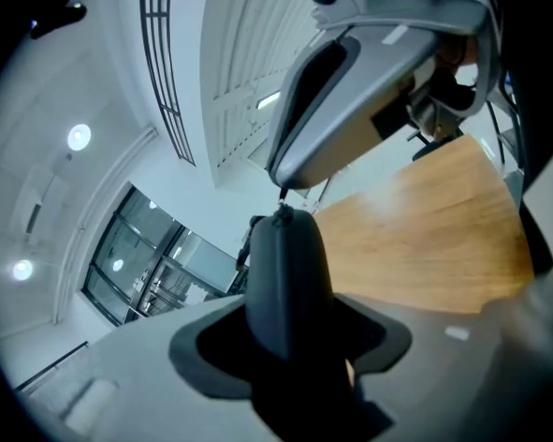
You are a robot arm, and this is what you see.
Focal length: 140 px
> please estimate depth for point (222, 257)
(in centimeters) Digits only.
316.9
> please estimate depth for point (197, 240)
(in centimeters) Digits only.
310.2
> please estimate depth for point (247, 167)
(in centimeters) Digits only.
347.5
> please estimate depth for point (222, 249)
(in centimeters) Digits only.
296.1
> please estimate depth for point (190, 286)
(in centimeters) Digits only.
279.9
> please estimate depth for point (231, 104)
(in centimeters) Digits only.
171.8
